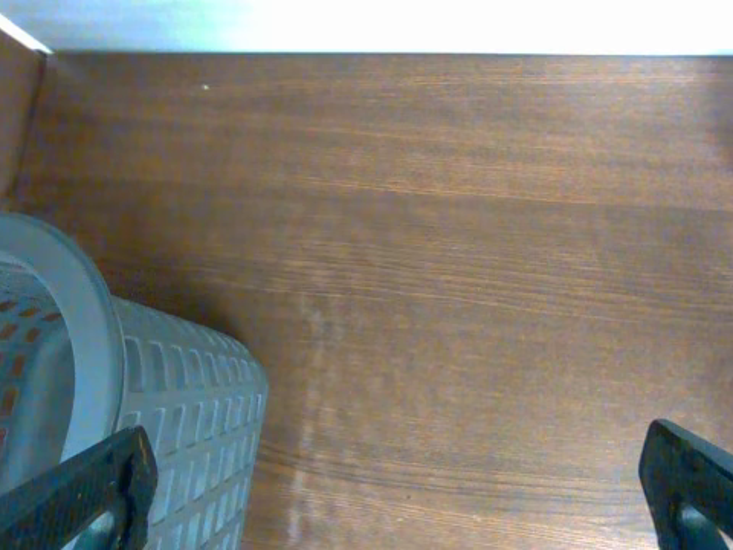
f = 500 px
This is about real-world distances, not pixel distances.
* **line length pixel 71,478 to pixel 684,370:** 45.3 centimetres.
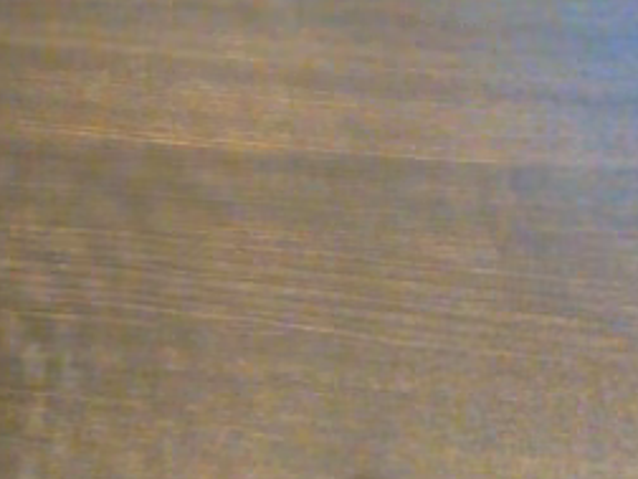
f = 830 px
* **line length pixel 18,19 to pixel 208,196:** 17.1 centimetres.
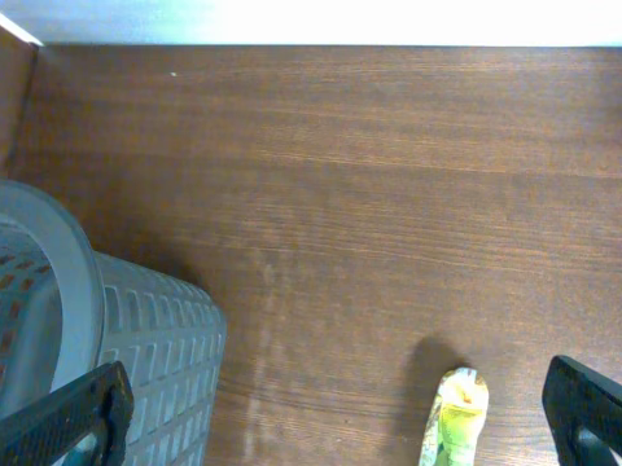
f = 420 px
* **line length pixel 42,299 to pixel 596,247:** 60.7 centimetres.
